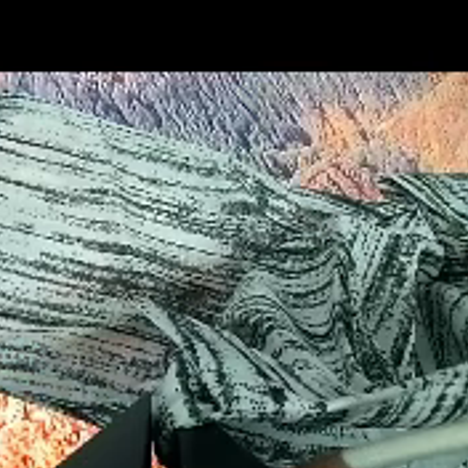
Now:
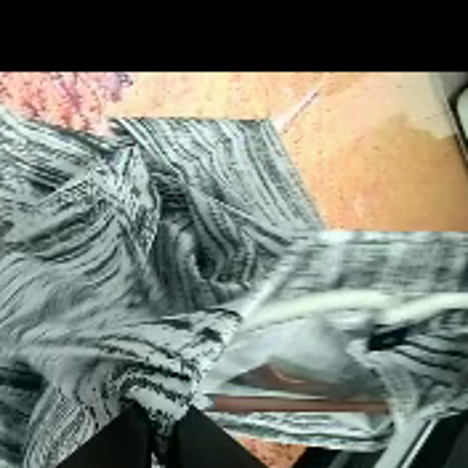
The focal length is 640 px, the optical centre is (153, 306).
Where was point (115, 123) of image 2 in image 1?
[389, 187]
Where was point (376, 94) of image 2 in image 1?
out of view
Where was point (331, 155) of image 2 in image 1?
out of view
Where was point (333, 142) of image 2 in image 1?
out of view
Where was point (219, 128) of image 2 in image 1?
out of view
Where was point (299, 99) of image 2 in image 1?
out of view
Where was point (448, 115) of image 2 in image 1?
out of view
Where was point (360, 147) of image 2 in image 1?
out of view
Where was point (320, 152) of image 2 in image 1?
out of view
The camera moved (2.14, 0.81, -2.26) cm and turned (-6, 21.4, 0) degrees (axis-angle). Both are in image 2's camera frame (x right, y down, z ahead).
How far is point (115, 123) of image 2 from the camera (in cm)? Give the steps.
In image 1: (389, 187)
Lens distortion: small
With the camera's turn undone = (389, 187) rotated by (6, -21.4, 0) degrees = (142, 125)
Parallax in x = 142 - 115 = 27 px
Pixels from centre = 142 - 153 = -11 px
Depth = (focal length * move right - pixels from centre * move ahead) / parallax = (640 * 2.14 - (-11) * (-2.26)) / 27 = (1369.6 - 24.86) / 27 = 1344.74 / 27 = 49.8 cm
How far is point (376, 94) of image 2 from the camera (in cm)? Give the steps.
In image 1: out of view, so can't triangulate
Depth: about 72.8 cm
